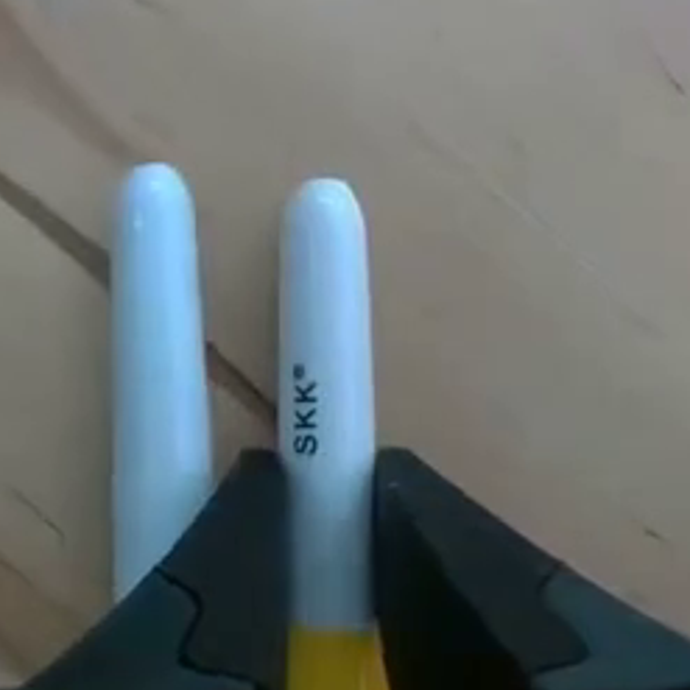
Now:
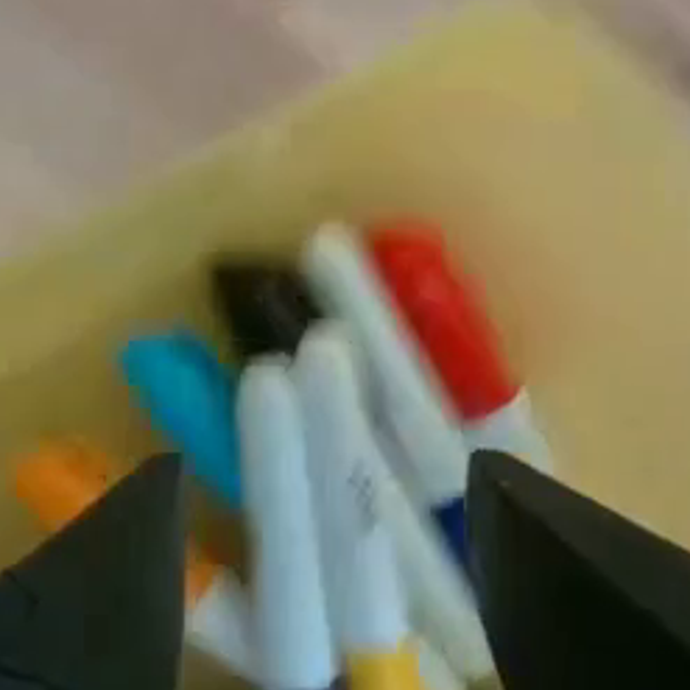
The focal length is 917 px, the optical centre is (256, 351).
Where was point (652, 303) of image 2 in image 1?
out of view
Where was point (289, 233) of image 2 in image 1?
out of view
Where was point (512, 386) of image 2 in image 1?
out of view
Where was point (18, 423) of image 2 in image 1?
out of view
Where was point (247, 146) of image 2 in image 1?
out of view
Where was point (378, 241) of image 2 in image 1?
out of view
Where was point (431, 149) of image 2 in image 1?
out of view
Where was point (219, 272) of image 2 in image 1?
out of view
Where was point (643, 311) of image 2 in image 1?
out of view
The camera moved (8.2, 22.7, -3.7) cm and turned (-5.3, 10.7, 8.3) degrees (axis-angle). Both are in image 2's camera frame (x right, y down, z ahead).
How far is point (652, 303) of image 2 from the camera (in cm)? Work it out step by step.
Same point in image 1: out of view, so can't triangulate
Depth by eye: about 17.9 cm
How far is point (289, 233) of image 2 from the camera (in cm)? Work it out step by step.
Same point in image 1: out of view, so can't triangulate
Depth by eye: about 16.7 cm
